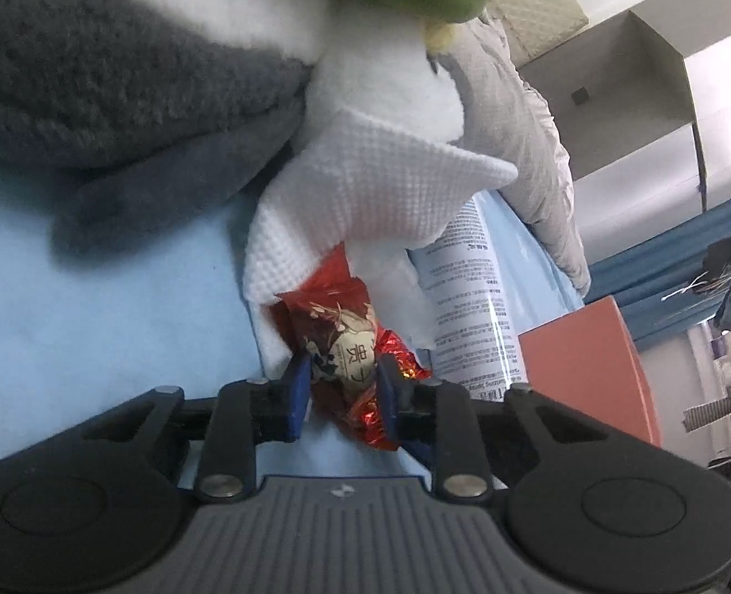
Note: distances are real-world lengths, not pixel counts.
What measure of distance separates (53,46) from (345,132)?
9.8 cm

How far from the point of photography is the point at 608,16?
4.435 feet

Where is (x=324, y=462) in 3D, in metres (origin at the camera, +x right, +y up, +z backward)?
(-0.017, -0.071, -0.167)

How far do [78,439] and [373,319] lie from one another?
116mm

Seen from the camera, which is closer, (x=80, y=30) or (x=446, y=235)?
(x=80, y=30)

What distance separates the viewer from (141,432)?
0.073m

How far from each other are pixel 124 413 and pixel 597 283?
2.597 meters

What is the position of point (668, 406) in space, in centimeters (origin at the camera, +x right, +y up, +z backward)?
(167.3, -63.7, -177.7)

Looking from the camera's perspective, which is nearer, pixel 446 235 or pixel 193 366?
pixel 193 366

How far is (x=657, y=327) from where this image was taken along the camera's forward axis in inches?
74.02

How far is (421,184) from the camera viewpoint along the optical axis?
16.2 cm

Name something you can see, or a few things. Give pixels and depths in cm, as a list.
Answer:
- white spray can (478, 296): 24.7 cm
- red foil snack packet (345, 356): 14.9 cm
- white paper towel (373, 185): 15.3 cm
- salmon box (589, 362): 26.3 cm
- light blue sheet (68, 318): 10.3 cm

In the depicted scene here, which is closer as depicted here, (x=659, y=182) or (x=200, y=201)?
(x=200, y=201)

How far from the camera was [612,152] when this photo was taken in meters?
1.604

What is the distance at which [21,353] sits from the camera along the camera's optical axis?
0.286 feet

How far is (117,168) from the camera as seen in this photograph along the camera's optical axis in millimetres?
99

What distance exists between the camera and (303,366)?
0.437 ft

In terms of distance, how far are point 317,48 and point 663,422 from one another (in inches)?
97.05
